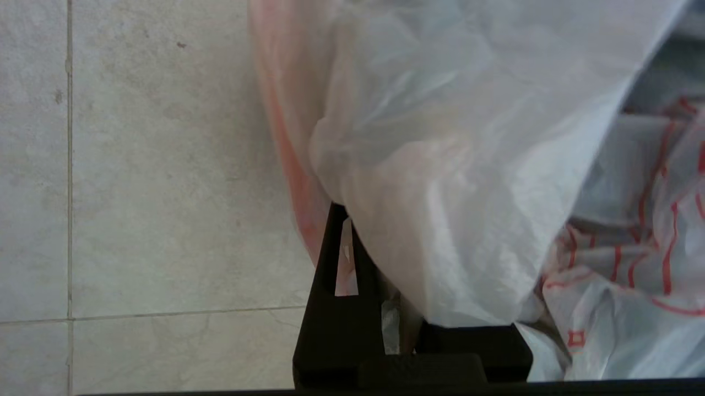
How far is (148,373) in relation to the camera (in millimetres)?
357

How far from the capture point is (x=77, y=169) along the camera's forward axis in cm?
29.6

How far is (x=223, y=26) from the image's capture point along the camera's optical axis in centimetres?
31.4

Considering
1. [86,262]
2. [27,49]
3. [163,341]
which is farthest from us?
[163,341]

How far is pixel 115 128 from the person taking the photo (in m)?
0.299

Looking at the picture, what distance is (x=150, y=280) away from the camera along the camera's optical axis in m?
0.337

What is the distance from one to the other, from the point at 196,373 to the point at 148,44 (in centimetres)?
32.2

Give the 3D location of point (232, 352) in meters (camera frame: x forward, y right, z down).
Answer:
(0.385, -0.130, 0.163)

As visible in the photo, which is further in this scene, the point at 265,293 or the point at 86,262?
the point at 265,293

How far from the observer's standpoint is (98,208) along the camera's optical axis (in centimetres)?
30.8

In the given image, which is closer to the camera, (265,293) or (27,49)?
(27,49)

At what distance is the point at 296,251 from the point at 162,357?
0.170 m

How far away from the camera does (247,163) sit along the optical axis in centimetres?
34.6

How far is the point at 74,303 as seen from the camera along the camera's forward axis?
0.318 meters

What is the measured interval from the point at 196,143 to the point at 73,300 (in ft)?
0.583

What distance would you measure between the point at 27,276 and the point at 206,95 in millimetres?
215

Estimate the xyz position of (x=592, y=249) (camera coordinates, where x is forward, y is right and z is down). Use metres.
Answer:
(0.224, 0.151, 0.030)

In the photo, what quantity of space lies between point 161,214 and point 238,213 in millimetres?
68

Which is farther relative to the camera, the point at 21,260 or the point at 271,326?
the point at 271,326

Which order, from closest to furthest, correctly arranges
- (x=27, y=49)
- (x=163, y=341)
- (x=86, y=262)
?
(x=27, y=49)
(x=86, y=262)
(x=163, y=341)

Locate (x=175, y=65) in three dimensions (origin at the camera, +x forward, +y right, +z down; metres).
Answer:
(0.306, -0.152, -0.117)

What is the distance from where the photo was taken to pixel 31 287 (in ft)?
0.994

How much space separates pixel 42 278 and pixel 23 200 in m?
0.069
